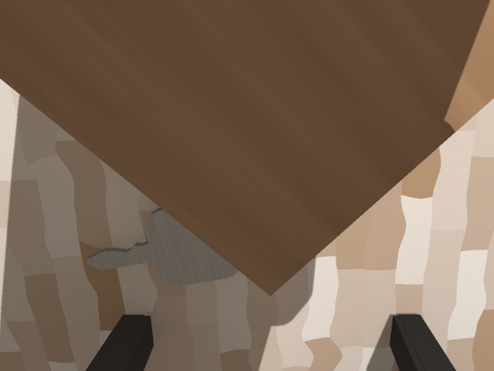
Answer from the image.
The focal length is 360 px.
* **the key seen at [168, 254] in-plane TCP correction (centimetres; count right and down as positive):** [-3.2, -3.1]
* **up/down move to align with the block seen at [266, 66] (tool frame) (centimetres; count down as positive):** -8.9
